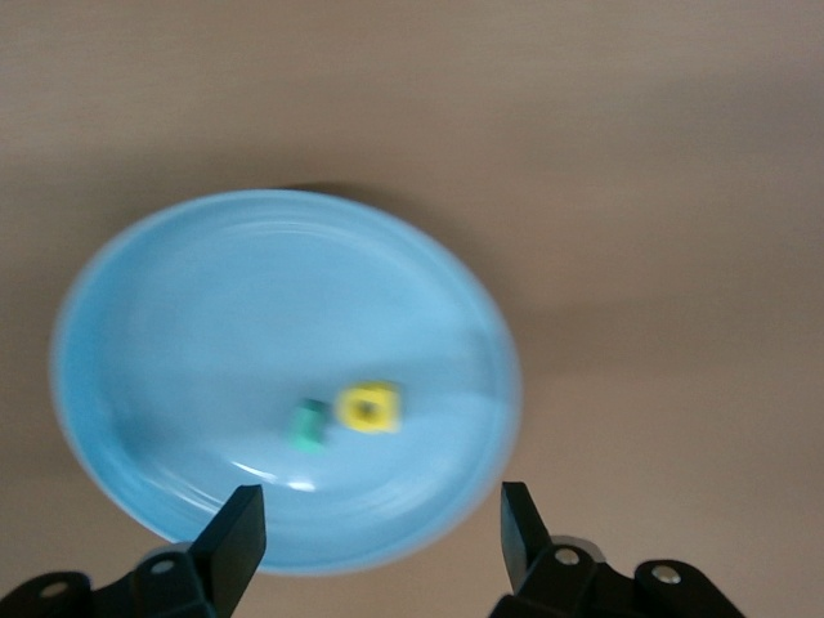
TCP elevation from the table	85 mm.
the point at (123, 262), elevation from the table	18 mm.
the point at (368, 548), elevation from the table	19 mm.
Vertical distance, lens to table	213 mm.
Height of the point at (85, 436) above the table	23 mm.
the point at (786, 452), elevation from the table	0 mm.
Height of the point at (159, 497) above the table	15 mm.
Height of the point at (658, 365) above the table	0 mm.
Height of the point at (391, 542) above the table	19 mm.
